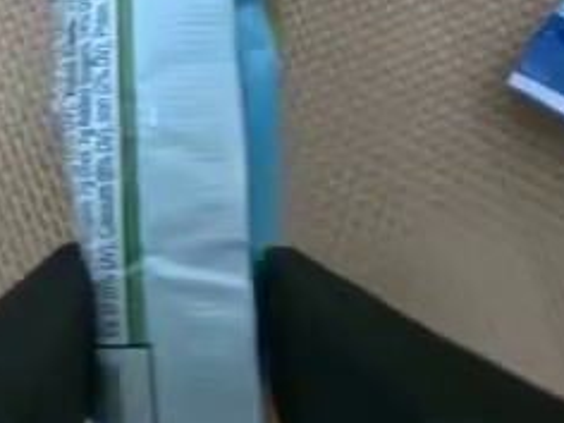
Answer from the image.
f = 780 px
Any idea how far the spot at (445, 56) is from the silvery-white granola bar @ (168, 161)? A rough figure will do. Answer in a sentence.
The spot at (445, 56) and the silvery-white granola bar @ (168, 161) sit about 55 mm from each other.
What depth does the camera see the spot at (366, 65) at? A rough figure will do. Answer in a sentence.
The spot at (366, 65) appears at a camera distance of 127 mm.
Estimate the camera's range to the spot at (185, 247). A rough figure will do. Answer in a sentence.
The depth of the spot at (185, 247) is 96 mm.
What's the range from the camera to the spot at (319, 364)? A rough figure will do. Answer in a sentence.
The estimated depth of the spot at (319, 364) from the camera is 87 mm.
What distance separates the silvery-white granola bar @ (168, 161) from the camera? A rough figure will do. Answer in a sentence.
In this image, the depth of the silvery-white granola bar @ (168, 161) is roughly 96 mm.
